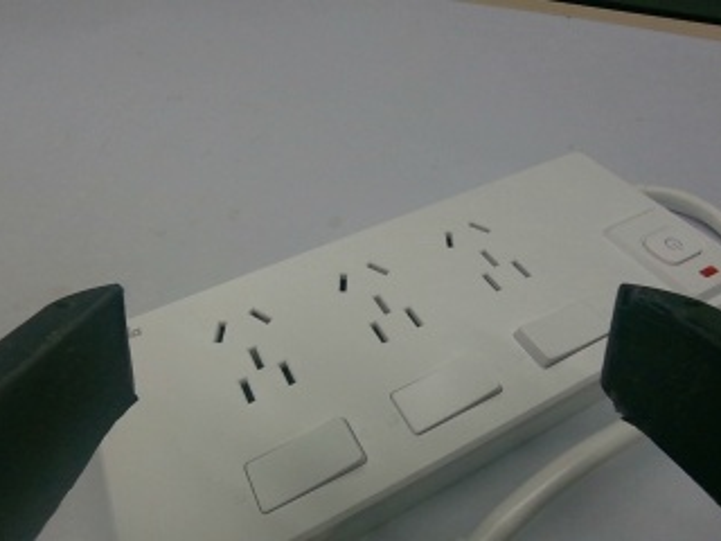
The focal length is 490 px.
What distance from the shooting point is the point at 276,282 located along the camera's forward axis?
17.1 centimetres

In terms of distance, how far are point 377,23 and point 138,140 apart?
0.686 feet

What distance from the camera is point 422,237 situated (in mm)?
186

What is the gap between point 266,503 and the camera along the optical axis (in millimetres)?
122

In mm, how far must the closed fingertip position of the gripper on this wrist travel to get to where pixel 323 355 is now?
45

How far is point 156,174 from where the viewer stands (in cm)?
24.9

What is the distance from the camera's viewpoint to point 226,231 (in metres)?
0.222

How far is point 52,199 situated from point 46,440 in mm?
213

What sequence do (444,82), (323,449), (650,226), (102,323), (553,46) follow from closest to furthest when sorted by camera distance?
(102,323)
(323,449)
(650,226)
(444,82)
(553,46)

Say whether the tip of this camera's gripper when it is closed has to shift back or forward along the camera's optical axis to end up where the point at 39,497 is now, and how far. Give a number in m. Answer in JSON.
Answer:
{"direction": "back", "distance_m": 0.049}

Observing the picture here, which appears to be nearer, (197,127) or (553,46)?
(197,127)

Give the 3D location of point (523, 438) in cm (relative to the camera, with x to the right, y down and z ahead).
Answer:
(4.9, 5.1, 15.4)

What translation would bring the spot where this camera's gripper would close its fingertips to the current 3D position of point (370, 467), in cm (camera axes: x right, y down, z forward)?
(0.3, 4.6, 1.7)

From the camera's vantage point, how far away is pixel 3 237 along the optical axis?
0.216 metres

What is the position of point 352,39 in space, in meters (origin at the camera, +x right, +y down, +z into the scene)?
(-0.006, -0.169, 0.358)

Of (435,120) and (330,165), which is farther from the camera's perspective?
(435,120)

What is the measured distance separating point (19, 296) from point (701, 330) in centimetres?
22.7

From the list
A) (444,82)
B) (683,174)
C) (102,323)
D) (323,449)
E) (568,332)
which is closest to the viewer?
(102,323)

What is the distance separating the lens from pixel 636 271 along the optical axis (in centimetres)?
17.5

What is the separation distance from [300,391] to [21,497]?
3.44 inches

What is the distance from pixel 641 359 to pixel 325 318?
0.095 m

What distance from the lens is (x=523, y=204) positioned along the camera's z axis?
0.199 meters

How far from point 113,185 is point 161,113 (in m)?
0.071

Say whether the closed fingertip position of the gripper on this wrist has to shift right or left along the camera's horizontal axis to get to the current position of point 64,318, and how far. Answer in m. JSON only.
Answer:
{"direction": "left", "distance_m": 0.044}

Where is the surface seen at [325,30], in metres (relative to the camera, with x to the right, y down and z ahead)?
(-0.027, -0.182, 0.368)

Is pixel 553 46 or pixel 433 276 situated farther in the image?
pixel 553 46

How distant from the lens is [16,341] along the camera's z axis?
0.214ft
